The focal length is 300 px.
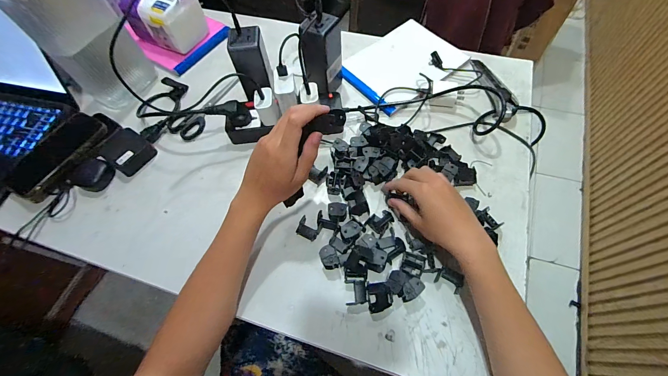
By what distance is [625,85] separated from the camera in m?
1.358

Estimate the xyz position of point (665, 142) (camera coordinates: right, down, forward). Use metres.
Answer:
(1.150, -0.155, 1.024)

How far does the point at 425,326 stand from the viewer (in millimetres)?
380

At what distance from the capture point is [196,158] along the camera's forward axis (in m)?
0.533

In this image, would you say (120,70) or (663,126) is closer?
(120,70)

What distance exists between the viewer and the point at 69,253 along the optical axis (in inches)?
19.10

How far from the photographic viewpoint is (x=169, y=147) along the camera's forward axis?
0.551 meters

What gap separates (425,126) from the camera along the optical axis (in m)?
0.538

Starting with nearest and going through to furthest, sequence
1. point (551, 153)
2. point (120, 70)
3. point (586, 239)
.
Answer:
point (120, 70)
point (586, 239)
point (551, 153)

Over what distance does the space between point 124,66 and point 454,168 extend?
0.625 m

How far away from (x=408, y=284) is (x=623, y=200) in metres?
1.256

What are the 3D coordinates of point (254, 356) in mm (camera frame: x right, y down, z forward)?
(-149, 317, 558)

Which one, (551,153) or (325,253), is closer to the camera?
(325,253)

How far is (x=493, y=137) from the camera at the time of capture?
1.698ft

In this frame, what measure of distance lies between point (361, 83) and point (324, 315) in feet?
1.390

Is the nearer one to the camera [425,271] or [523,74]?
[425,271]

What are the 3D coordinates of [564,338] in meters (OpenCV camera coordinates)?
(0.865, 0.565, 1.102)

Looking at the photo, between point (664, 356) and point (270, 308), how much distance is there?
1092 millimetres

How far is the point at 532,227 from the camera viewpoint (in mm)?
1341

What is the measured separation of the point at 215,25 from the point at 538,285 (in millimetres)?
1457

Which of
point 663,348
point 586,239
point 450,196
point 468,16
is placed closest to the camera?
point 450,196

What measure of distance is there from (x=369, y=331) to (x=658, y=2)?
1.939 meters

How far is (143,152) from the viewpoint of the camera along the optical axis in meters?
0.532
